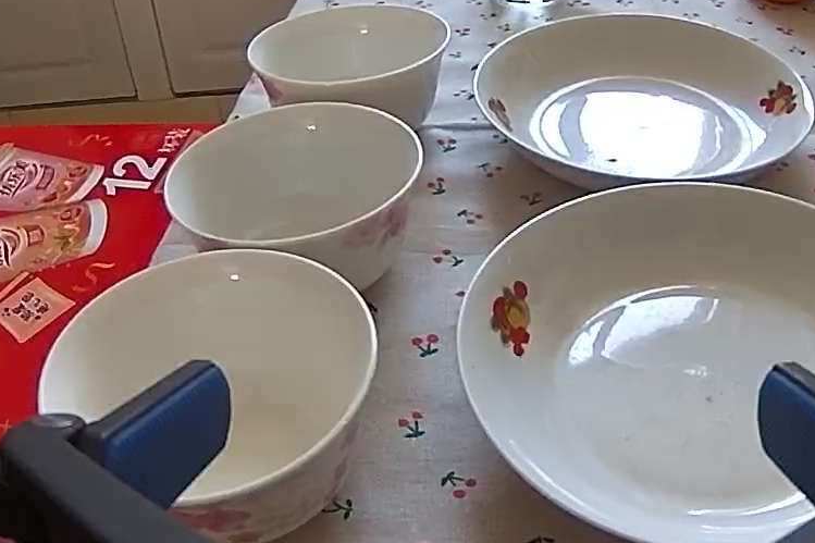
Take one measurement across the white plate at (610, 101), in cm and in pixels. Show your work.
True size ≈ 17.8 cm
Edges: (482, 109), (808, 89)
Size in the image = √((808 − 482)² + (109 − 89)²) = 327 px
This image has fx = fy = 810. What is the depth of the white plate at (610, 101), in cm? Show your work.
Distance from the camera = focal length × true size / size in the image = 810 × 17.8 / 327 = 44.1 cm
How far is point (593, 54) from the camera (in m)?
0.483
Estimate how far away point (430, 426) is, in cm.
27.6
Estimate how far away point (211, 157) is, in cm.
34.5
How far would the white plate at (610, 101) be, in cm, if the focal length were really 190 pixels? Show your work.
Distance from the camera = focal length × true size / size in the image = 190 × 17.8 / 327 = 10.3 cm
